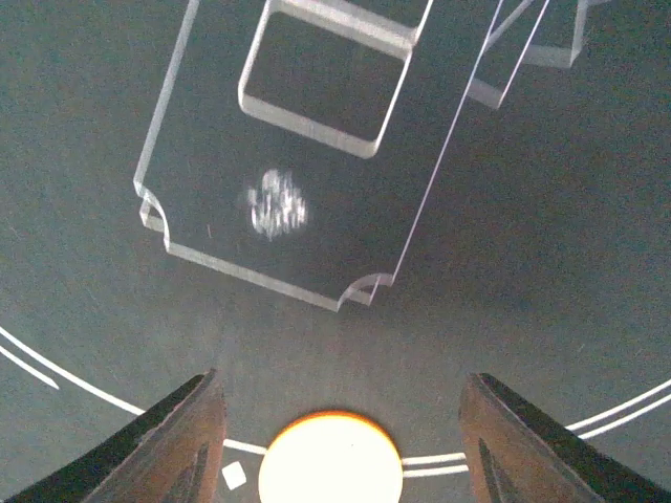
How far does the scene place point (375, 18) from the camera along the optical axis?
122 mm

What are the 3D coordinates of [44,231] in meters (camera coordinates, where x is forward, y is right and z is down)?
(0.127, -0.090, -0.007)

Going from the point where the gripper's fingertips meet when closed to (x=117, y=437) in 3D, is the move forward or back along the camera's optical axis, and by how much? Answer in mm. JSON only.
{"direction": "back", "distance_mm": 33}

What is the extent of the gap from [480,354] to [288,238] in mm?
75

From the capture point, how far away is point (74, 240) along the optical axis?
12.8 centimetres

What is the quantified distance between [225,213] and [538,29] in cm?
11.2

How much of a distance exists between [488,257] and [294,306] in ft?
0.214

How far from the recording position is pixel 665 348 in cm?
14.0

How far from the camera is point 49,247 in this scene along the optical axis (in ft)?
0.421

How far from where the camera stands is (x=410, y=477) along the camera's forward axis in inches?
5.64

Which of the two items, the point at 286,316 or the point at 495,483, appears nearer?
the point at 495,483

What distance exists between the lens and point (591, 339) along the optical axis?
0.455 feet

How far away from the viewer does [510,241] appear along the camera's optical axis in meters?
0.133

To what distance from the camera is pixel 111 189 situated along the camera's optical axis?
126mm

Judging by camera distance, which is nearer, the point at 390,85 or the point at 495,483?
the point at 495,483

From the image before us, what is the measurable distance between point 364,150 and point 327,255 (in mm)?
35

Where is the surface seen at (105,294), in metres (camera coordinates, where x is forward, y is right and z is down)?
(0.131, -0.073, 0.014)

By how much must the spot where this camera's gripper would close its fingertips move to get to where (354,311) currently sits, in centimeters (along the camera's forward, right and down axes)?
(3.9, 0.5, -1.4)

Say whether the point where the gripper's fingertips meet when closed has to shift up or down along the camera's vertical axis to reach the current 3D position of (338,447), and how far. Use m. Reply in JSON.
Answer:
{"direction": "down", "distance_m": 0.033}

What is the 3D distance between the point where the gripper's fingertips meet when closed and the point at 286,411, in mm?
51

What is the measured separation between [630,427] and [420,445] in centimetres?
7.5

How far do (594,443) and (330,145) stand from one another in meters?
0.140

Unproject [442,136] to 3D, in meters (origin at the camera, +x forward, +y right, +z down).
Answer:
(0.128, 0.035, -0.036)

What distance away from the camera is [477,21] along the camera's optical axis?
12.4 cm

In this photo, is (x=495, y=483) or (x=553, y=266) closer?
(x=495, y=483)
